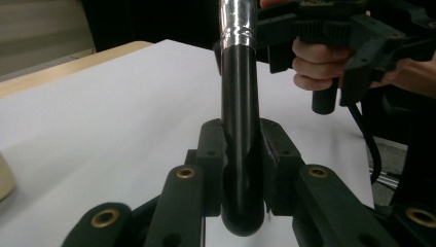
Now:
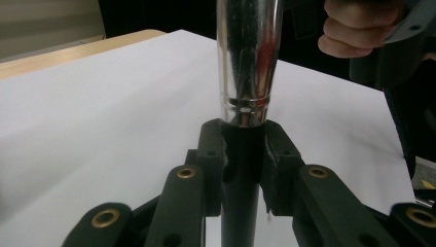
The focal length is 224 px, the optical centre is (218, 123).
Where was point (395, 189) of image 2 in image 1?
[355, 165]
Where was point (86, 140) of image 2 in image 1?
[87, 142]
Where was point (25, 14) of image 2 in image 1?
[14, 34]
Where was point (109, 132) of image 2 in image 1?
[106, 134]
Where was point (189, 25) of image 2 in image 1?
[174, 34]
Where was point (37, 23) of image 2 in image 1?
[27, 41]
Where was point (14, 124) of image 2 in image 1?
[23, 132]
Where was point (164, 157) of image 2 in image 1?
[155, 152]
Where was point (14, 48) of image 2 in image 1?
[6, 67]
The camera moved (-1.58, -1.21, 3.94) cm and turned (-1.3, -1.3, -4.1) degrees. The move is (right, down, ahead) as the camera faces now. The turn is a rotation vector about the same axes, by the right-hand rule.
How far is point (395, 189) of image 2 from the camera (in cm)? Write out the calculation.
Same point in image 1: (355, 165)
Lens distortion: small
With the camera's turn undone = (355, 165) rotated by (1.3, 1.3, 4.1) degrees = (358, 170)
Disparity in x = 358 - 395 = -37 px
Pixels from centre = 358 - 218 = 140 px
Depth = (focal length · move right - pixels from centre · move ahead) / disparity = (224 · (-1.58) - 140 · 3.94) / (-37) = (-353.92 - 551.6) / (-37) = -905.52 / (-37) = 24.5 cm
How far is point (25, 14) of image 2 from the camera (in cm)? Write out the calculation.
Same point in image 1: (14, 34)
Lens distortion: small
With the camera's turn undone = (14, 34) rotated by (1.3, 1.3, 4.1) degrees = (28, 16)
Disparity in x = 28 - 25 = 3 px, too small to triangulate
Depth ≈ 119.0 cm
